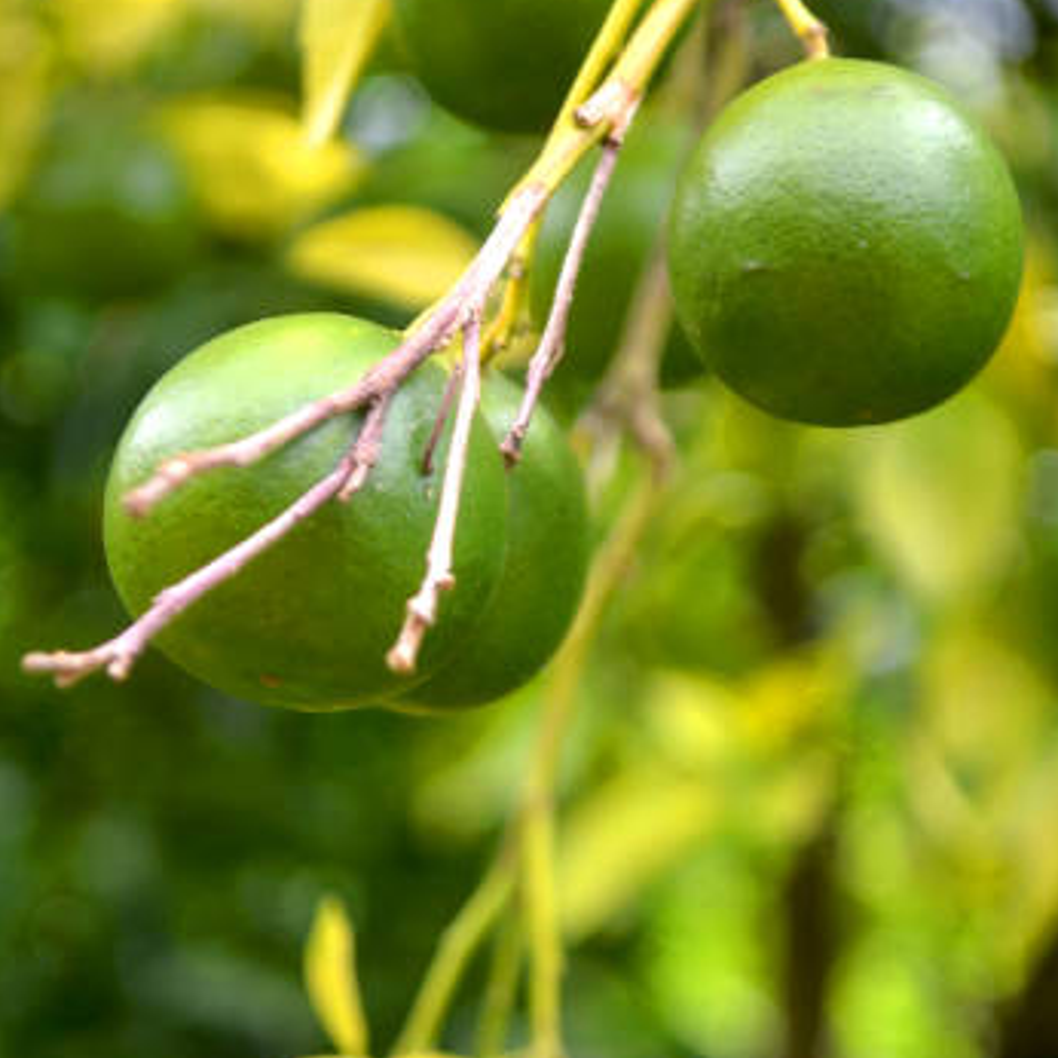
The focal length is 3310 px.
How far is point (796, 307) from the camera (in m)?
0.548
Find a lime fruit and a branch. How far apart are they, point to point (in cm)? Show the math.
Lime fruit: at (331, 551), depth: about 50.2 cm
Branch: at (567, 282), depth: about 48.3 cm
Offset in the image plane: about 5.2 cm
Depth offset = 50.2 - 48.3 = 1.9 cm
Distance = sqrt(offset in the image plane^2 + depth offset^2) = sqrt(5.2^2 + 1.9^2) = 5.5 cm
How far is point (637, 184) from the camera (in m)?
0.720
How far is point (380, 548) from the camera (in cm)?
50.5
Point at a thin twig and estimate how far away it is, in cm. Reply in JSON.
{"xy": [374, 377], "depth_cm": 48.2}
